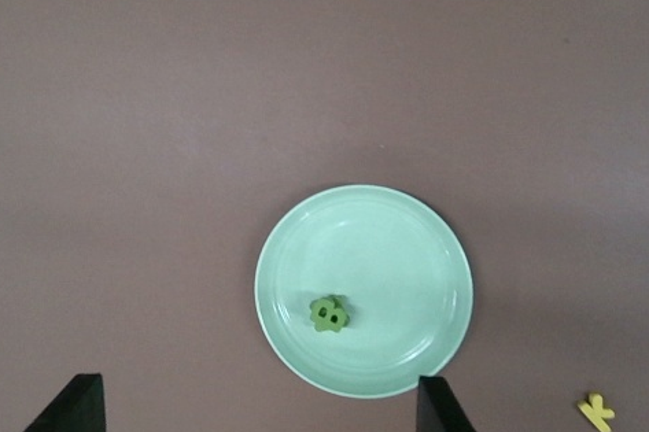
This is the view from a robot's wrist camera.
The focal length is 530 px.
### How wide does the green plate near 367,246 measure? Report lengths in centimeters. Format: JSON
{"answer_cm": 19.9}

